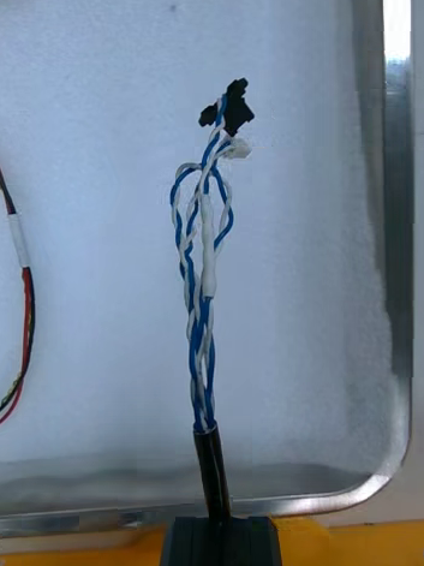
Operator: Between the surface at (411, 365) and the surface at (396, 484), which is further from where the shot was taken?
Robot: surface at (396, 484)
Operator: Tell me how far it is between the metal tray at (398, 158) and the surface at (296, 432). Report lengths in inches. Leave out the unit.
Robot: 5.4
Operator: Estimate the distance from the camera to the metal tray at (398, 158). Report lengths in inches. Leave out the unit.
Robot: 7.3
Operator: Depth reading at the surface at (278, 392) in inches? Leave out the unit.
Robot: 9.1
Operator: How far off is the surface at (85, 10) from whoever took this picture in inches? Leave out the unit.
Robot: 7.9
Operator: Distance of the surface at (312, 441) from the lens in inches? Leave out the unit.
Robot: 9.2
Operator: Using depth, how far is the surface at (411, 365) from the surface at (195, 132) in inches? Leave out the unit.
Robot: 5.4
